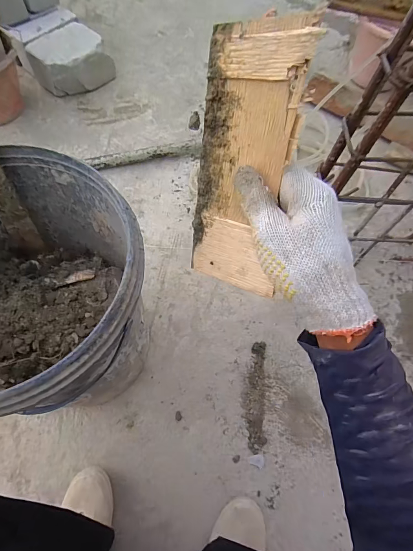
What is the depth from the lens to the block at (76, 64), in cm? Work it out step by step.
Edges: (34, 76), (102, 44)
True size parallel to the image plane ≈ 22.6 cm
Size in pixels = √((102 − 34)² + (76 − 44)²) = 75 px
Focal length ≈ 300 px
Distance = focal length × true size ÷ size in pixels = 300 × 22.6 ÷ 75 = 90.4 cm
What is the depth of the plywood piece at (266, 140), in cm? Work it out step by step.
Edges: (273, 15), (220, 280)
True size parallel to the image plane ≈ 23.7 cm
Size in pixels = √((273 − 220)² + (280 − 15)²) = 270 px
Distance = focal length × true size ÷ size in pixels = 300 × 23.7 ÷ 270 = 26.3 cm
